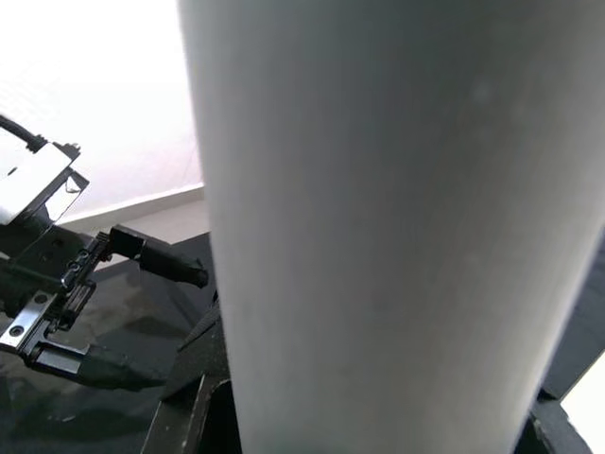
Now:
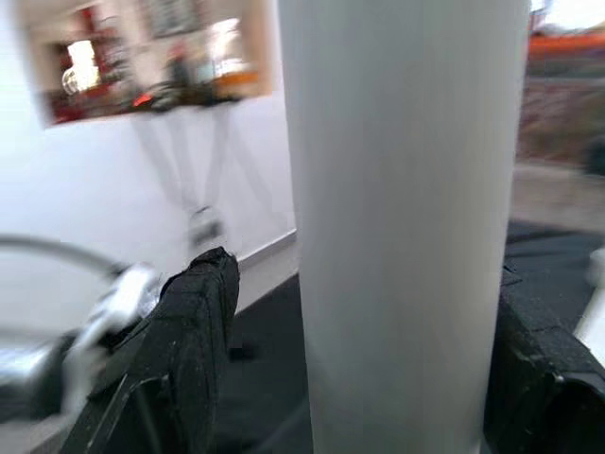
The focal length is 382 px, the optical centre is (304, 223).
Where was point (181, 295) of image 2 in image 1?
on the gripper
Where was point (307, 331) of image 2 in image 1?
moved
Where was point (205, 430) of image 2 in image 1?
on the gripper
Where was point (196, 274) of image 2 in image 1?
on the gripper
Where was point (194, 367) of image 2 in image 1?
on the gripper
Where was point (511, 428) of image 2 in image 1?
on the gripper
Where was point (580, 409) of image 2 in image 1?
on the gripper
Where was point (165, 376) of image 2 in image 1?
on the gripper
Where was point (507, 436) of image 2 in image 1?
on the gripper
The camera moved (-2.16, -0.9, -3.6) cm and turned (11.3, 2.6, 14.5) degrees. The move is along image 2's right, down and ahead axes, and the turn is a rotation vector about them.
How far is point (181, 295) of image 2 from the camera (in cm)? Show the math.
Same point in image 1: it moves with the camera, so can't triangulate
Estimated depth ≈ 7.6 cm
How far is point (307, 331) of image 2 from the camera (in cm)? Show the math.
Same point in image 1: it moved, so can't triangulate
Estimated depth ≈ 7.5 cm
